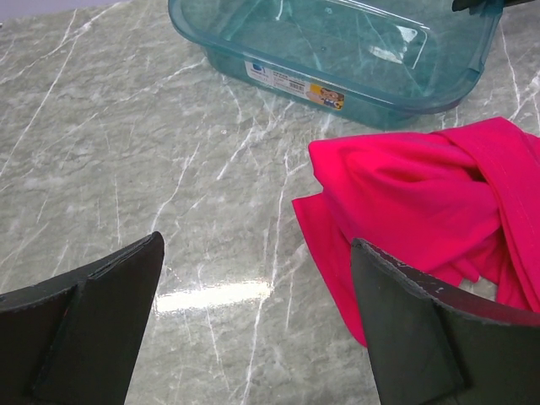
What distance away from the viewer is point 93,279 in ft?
0.305

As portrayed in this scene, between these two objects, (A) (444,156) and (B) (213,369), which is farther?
(B) (213,369)

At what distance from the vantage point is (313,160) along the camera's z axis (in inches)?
11.07

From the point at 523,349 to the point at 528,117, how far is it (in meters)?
0.472

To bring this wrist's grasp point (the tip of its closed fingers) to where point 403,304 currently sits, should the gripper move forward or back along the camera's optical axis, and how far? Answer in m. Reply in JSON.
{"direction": "back", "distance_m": 0.058}

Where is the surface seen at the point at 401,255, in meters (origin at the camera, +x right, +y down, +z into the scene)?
(0.113, 0.043, 0.280)

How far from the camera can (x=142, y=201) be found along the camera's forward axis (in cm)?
38.7

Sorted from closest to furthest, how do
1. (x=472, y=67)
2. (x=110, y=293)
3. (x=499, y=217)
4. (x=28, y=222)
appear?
(x=110, y=293) → (x=499, y=217) → (x=472, y=67) → (x=28, y=222)

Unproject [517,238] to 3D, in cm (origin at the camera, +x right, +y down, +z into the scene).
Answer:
(21.0, 2.8, 27.6)

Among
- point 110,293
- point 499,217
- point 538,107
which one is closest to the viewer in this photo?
point 110,293

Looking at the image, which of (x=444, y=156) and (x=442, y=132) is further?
(x=442, y=132)

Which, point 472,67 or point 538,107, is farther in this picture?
point 538,107

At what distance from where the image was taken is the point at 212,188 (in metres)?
0.389

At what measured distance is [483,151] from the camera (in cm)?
30.3

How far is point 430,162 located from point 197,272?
25.2cm

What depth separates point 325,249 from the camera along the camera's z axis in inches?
13.78

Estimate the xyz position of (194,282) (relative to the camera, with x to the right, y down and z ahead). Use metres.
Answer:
(-0.079, 0.082, 0.350)

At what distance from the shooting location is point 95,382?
94 millimetres

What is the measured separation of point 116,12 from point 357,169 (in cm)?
47.3

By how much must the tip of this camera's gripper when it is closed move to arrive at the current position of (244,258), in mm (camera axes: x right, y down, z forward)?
(-21, 40, 207)

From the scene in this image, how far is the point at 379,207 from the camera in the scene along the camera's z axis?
10.72 inches

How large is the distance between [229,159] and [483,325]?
36.4 centimetres

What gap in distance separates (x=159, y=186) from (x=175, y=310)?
145 mm

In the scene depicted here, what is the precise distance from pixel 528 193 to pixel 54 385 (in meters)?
0.353

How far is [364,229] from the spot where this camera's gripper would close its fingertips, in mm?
152

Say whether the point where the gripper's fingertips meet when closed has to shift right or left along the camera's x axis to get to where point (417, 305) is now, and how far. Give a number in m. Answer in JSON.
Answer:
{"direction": "right", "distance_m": 0.043}

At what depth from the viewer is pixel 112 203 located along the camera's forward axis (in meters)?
0.388
